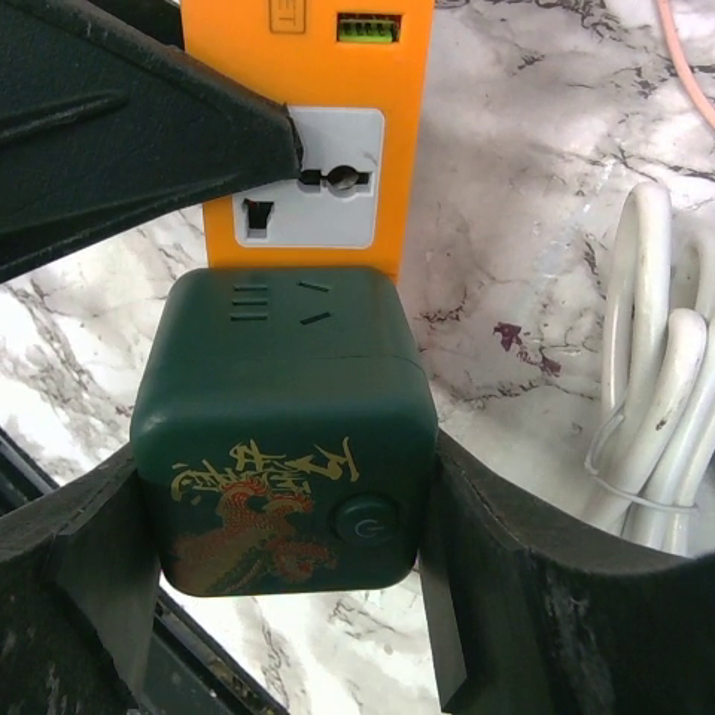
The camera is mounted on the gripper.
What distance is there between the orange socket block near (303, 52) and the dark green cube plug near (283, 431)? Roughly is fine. 76 mm.
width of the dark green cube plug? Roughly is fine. 55 mm.
